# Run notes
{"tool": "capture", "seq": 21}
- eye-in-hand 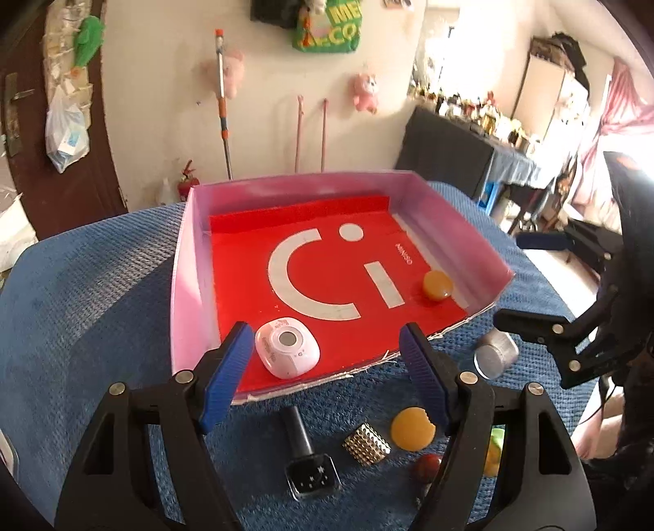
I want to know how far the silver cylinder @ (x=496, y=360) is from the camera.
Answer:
18.6 centimetres
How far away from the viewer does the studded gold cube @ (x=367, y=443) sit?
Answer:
14.3 centimetres
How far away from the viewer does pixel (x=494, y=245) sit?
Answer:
37.6 centimetres
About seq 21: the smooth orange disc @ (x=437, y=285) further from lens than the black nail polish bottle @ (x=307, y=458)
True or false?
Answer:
True
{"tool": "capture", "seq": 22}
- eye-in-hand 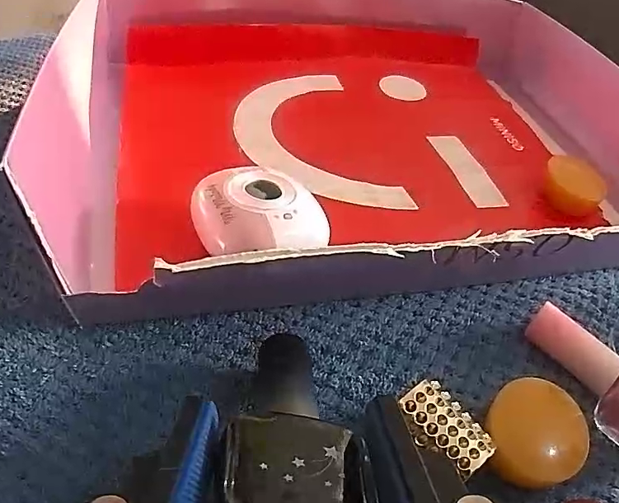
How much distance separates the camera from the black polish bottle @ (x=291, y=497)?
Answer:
9.4 centimetres
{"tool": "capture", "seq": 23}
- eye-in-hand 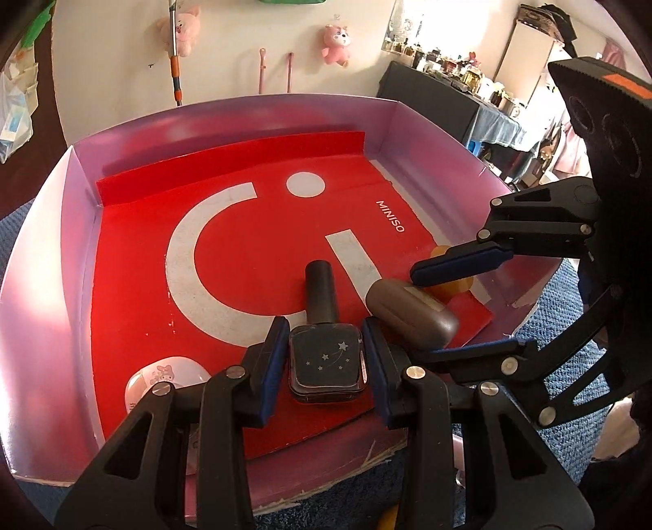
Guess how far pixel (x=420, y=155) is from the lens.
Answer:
22.2 centimetres
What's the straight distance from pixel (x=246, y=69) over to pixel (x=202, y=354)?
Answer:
126.9 centimetres
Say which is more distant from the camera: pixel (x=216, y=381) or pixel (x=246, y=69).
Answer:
Pixel (x=246, y=69)
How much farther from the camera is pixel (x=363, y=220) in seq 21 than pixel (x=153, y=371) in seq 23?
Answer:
27.2 centimetres
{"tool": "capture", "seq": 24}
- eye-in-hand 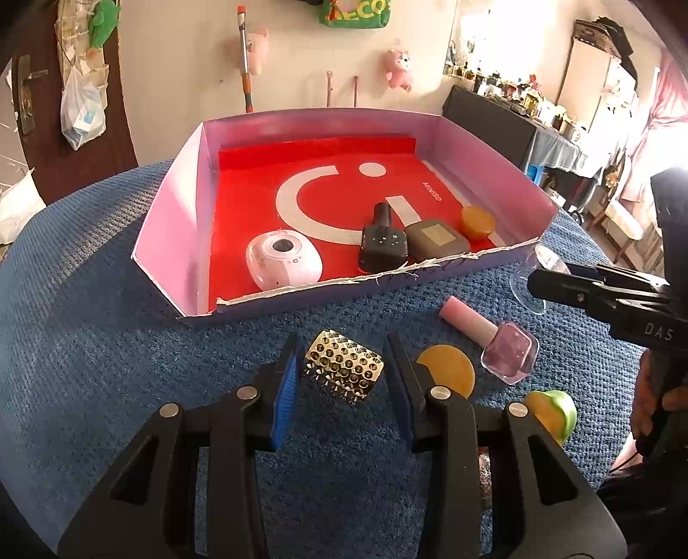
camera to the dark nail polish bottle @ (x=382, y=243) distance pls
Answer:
18.7 centimetres
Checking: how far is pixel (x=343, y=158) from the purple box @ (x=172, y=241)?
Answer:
23.2 centimetres
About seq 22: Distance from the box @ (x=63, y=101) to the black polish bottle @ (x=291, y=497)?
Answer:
16.6 centimetres
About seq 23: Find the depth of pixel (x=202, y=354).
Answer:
11.3 centimetres
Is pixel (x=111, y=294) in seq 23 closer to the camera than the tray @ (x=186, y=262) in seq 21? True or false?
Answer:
True
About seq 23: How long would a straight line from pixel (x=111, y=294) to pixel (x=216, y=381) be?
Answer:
11.2 centimetres
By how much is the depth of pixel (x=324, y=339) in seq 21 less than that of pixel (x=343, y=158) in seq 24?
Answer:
8.6 centimetres
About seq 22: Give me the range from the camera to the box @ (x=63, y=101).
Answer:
17.7 centimetres
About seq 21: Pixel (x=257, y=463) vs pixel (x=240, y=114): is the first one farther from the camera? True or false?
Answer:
False
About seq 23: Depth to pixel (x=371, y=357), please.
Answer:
9.5 centimetres
